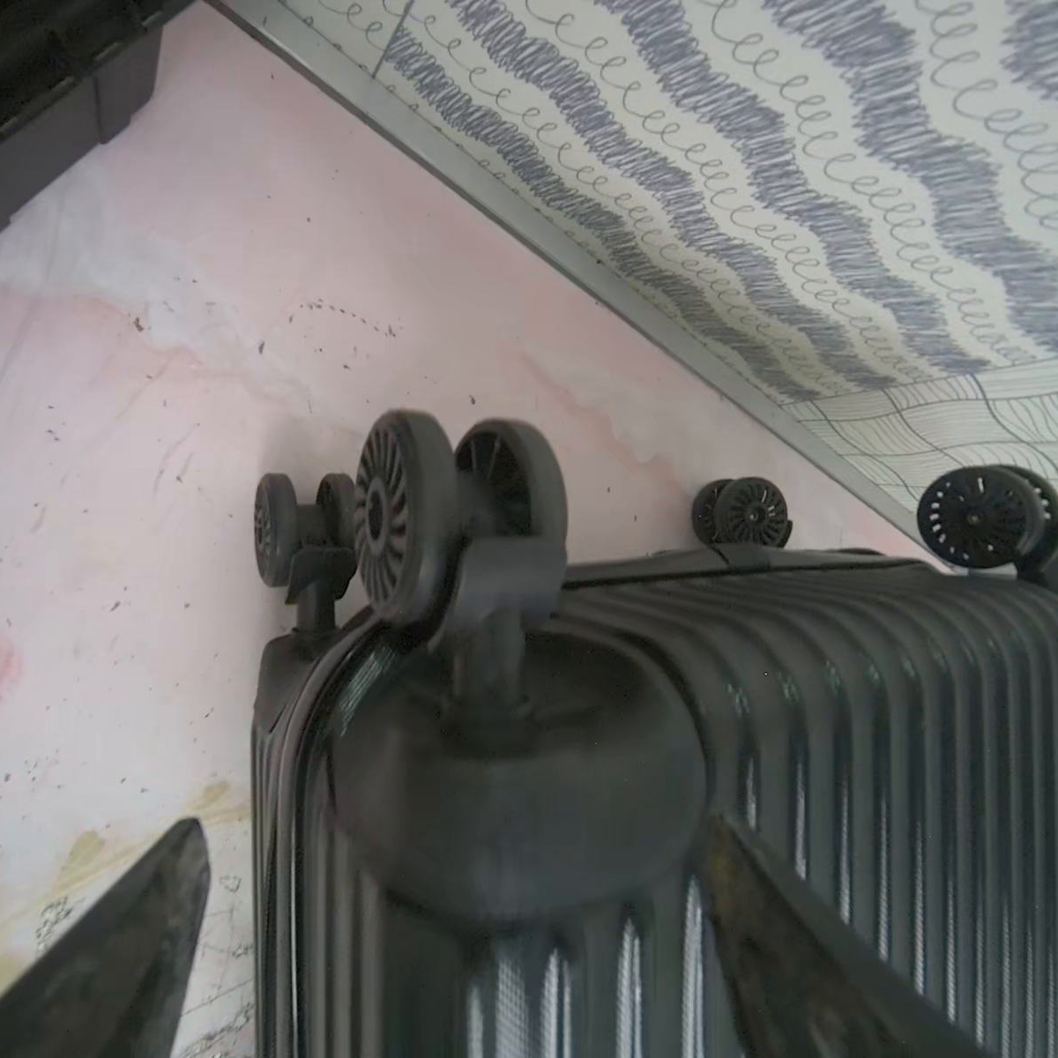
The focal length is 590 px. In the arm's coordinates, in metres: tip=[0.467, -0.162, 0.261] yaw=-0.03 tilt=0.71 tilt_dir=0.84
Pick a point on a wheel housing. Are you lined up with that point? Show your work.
Wheel housing: pixel (502, 788)
Going straight down, the gripper lands at: (343, 746)
Error right in the image ≈ 0.022 m
Error up in the image ≈ -0.001 m
Image right, in the arm's axes = (cos(yaw), sin(yaw)) = (cos(-0.03), sin(-0.03)) = (1.000, -0.030)
Image up, in the arm's axes = (-sin(yaw), cos(yaw)) = (0.030, 1.000)
Move = error right × image right + error up × image up = 0.022 × (1.000, -0.030) + (-0.001) × (0.030, 1.000) = (0.022, -0.002) m
New position = tip + move = (0.467, -0.162) + (0.022, -0.002) = (0.489, -0.164) m
Length of the move = √(0.022² + (-0.002)²) = 0.022 m
Lined up (within 0.02 m)? 0.022 ≥ 0.02, so no
